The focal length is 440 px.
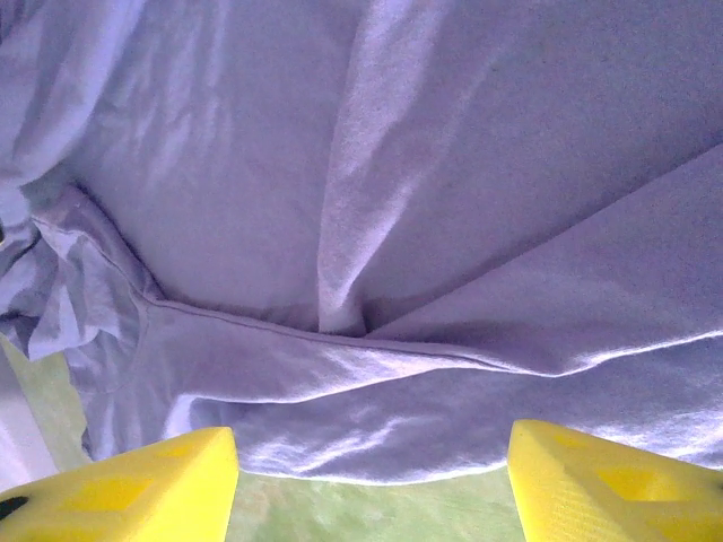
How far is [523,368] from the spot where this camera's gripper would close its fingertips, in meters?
0.08

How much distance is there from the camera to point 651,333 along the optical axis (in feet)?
0.44

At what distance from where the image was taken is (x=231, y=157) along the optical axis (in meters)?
0.21

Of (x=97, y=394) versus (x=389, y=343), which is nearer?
(x=389, y=343)

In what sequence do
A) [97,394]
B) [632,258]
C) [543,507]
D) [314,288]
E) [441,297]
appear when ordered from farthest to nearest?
1. [97,394]
2. [314,288]
3. [441,297]
4. [632,258]
5. [543,507]

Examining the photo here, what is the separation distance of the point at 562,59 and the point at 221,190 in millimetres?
165

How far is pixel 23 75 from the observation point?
0.26 meters

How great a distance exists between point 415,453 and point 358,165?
13.0 cm

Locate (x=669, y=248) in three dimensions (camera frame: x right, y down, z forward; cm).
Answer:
(8.9, -0.7, 12.7)

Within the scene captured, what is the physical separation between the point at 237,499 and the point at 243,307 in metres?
0.17

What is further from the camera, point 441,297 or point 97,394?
point 97,394

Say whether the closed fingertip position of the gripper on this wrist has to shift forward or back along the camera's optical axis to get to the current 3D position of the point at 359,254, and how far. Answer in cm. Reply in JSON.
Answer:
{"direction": "forward", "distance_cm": 7.6}

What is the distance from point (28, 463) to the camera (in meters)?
0.58

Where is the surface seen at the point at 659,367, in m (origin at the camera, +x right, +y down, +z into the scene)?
(0.093, 0.030, 0.138)

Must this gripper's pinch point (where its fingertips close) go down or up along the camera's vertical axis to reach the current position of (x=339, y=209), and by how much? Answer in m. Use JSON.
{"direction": "up", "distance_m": 0.060}

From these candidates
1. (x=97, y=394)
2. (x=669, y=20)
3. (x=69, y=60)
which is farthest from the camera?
(x=97, y=394)

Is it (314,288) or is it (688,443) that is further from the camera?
(314,288)

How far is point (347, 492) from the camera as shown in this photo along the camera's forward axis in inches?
9.67

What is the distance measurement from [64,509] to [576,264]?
14.2cm

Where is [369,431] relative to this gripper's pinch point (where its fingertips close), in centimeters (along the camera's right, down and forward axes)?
(0.1, 3.8, 11.0)

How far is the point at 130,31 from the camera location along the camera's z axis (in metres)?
0.23

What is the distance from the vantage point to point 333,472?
218 millimetres

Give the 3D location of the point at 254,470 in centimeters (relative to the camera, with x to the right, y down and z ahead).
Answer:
(-6.1, 11.1, 24.3)

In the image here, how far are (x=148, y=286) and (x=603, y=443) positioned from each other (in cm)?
28.0

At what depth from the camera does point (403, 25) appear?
150 millimetres

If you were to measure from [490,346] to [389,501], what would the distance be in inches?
4.75

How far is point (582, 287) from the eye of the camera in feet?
0.47
